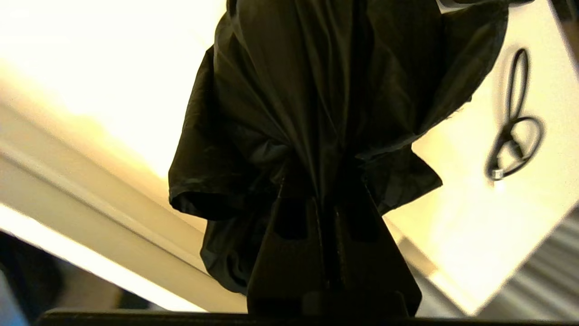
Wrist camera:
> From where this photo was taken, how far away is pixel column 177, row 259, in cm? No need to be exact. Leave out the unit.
33
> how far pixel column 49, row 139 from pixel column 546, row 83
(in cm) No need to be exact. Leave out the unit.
57
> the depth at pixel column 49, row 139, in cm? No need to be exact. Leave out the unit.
31
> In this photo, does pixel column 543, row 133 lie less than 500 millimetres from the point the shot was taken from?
Yes.
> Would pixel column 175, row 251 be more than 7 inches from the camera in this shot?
Yes.
